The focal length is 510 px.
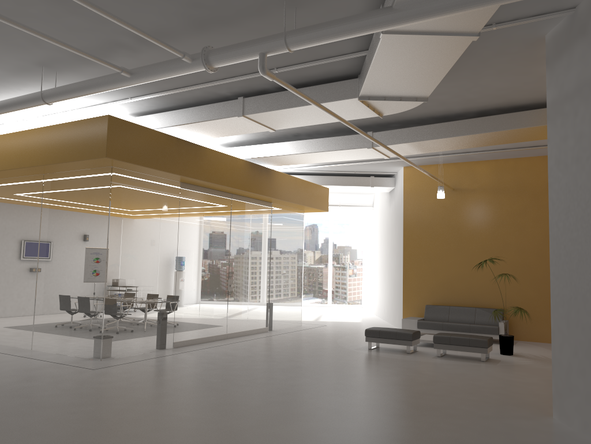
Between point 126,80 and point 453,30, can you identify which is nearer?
point 453,30

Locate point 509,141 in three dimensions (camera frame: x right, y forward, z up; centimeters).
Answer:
(402, 960, 150)

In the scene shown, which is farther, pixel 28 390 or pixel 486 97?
pixel 486 97

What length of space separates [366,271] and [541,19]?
1577cm

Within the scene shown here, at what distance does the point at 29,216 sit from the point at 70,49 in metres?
5.09

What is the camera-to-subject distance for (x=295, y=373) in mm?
7889

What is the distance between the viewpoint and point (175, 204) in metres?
10.1

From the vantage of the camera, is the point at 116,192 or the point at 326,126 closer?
the point at 116,192

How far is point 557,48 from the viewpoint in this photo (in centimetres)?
591

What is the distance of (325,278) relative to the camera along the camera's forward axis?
72.2 ft

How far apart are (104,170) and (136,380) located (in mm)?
3717

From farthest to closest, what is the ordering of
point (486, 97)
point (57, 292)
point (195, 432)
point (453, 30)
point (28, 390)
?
point (57, 292) → point (486, 97) → point (28, 390) → point (453, 30) → point (195, 432)

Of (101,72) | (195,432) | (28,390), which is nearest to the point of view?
(195,432)

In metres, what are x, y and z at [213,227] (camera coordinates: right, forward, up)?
(-1.80, 11.18, -0.12)

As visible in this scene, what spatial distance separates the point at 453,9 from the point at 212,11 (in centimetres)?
271

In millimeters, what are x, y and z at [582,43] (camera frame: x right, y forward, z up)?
(3029, 5399, 1878)

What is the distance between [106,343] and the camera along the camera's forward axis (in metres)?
8.63

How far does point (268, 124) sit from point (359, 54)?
2548 mm

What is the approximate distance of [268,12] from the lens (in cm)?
582

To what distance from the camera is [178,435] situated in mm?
4885

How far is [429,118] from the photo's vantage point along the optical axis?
9720 mm

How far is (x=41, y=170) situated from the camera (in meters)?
9.42

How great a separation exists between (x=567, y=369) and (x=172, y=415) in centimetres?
430
